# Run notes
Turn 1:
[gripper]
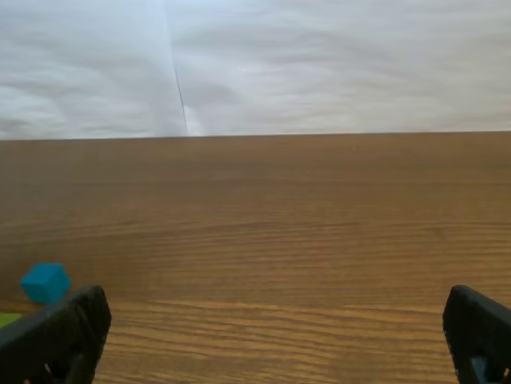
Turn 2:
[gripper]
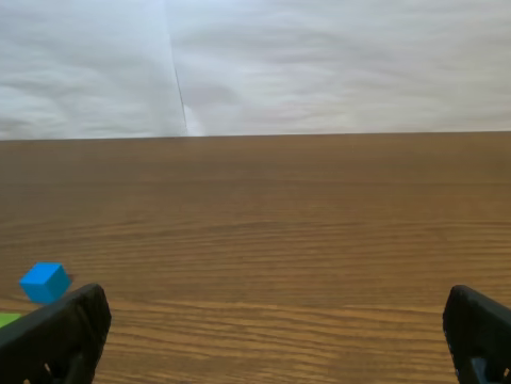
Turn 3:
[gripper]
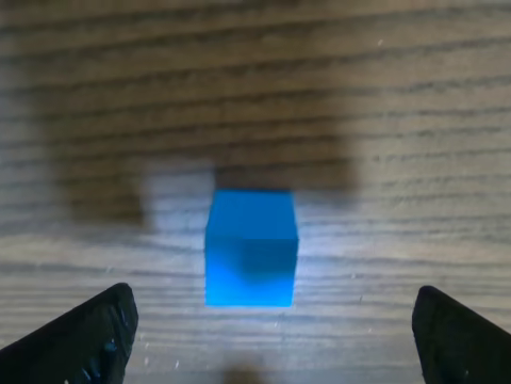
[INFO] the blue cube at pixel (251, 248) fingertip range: 0.7 in.
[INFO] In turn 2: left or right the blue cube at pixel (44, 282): Left.
